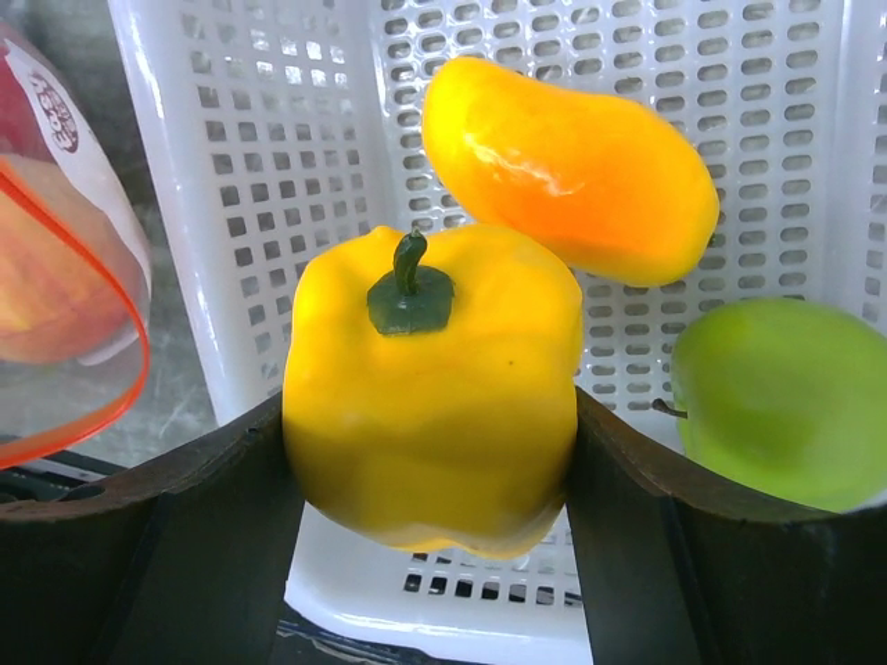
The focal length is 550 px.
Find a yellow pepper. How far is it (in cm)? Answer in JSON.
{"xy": [430, 394], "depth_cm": 10.5}
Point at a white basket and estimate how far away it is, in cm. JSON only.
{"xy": [279, 107], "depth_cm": 20.0}
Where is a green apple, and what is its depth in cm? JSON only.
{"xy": [780, 377], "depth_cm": 17.5}
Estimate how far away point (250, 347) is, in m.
0.19
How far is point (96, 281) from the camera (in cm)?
19.2
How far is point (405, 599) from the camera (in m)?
0.21
